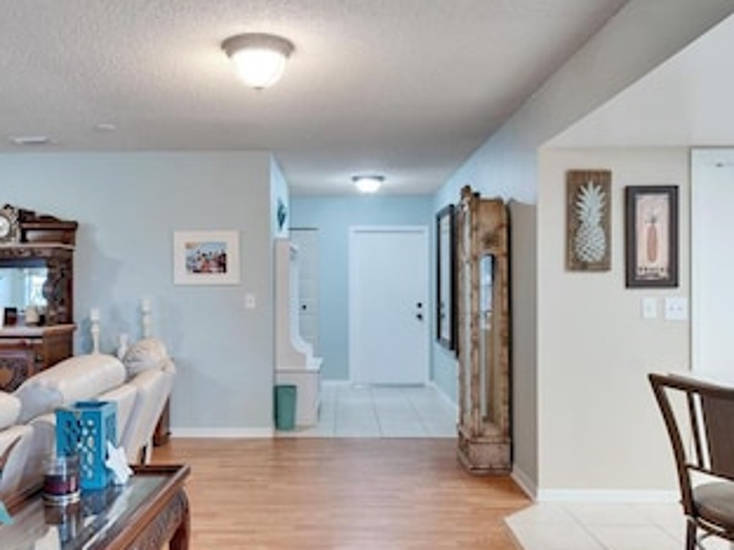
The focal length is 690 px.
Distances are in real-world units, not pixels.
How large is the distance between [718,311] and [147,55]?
3404mm

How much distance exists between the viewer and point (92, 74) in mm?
3802

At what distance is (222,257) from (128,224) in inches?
33.5

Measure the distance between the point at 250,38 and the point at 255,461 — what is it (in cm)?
295

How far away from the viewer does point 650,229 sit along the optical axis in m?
4.03

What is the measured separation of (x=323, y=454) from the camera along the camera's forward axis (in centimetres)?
512

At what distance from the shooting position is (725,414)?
1961mm

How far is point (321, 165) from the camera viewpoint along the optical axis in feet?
22.3

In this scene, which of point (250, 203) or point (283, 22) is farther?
point (250, 203)

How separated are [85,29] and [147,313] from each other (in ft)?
9.61

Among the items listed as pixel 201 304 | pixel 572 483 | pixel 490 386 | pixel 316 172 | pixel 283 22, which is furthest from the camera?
pixel 316 172

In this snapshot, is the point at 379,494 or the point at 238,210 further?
the point at 238,210

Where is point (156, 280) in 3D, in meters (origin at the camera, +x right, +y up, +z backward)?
(-1.82, -0.07, -5.84)

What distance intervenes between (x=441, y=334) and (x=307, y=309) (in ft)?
5.89

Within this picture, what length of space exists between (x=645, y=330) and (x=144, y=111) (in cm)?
339

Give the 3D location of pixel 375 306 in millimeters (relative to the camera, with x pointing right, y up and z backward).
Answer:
(83, -439, -8880)

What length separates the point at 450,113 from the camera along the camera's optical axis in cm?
483

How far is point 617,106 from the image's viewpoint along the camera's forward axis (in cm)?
325

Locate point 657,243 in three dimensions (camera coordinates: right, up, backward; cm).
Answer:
(162, 16, -404)

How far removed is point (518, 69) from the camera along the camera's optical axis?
3.87 metres

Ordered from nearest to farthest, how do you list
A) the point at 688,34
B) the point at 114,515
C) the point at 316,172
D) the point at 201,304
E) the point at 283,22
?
the point at 114,515, the point at 688,34, the point at 283,22, the point at 201,304, the point at 316,172

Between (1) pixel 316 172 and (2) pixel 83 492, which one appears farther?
(1) pixel 316 172

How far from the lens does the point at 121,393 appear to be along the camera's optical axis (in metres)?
2.31
